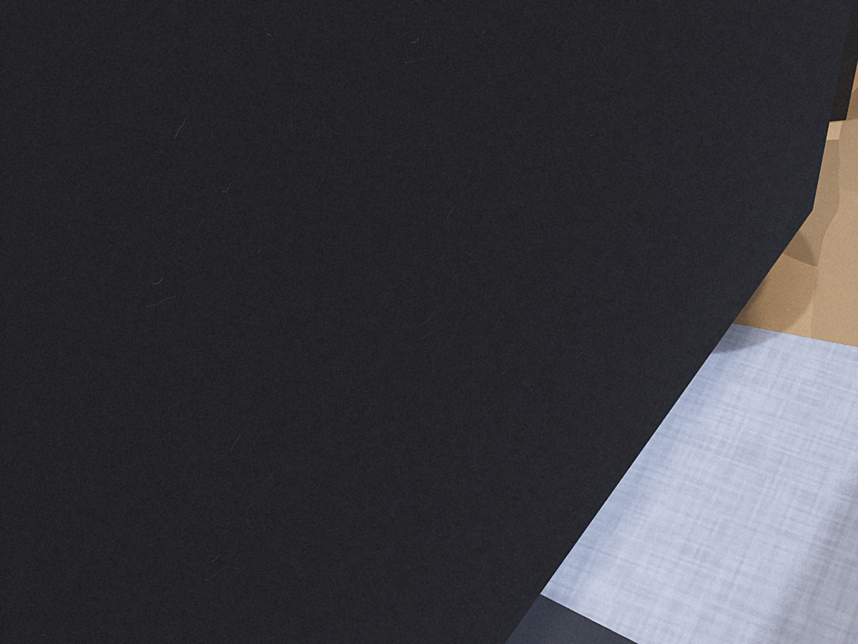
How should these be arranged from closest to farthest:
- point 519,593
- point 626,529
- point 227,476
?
point 227,476, point 519,593, point 626,529

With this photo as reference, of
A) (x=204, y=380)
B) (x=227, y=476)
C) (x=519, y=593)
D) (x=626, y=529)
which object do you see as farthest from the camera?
(x=626, y=529)

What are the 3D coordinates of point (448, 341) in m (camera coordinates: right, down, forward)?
(0.005, 0.005, 0.384)

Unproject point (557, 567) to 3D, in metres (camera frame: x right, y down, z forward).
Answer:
(0.043, 0.082, 0.538)

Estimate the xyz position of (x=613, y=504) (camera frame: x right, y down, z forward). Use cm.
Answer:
(7.8, 7.7, 68.4)

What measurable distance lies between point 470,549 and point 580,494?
8.1 centimetres

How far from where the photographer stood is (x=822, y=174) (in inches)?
32.55

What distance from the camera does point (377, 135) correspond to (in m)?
0.314

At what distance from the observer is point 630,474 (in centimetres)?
69.5

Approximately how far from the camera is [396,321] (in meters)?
0.354

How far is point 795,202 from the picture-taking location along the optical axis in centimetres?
62.6

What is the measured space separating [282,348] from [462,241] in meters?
0.069

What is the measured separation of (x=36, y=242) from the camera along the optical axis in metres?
0.237

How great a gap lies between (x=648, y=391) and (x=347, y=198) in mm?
257

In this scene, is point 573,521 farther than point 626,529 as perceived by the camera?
No

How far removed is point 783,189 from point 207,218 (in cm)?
37.1

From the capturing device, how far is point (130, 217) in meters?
0.254

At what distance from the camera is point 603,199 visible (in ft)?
1.438

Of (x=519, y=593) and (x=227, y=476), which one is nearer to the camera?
(x=227, y=476)

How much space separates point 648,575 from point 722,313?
125mm

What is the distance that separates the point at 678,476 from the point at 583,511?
0.165 meters

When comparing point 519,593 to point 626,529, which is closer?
point 519,593

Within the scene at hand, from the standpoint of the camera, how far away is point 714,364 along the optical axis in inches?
29.05
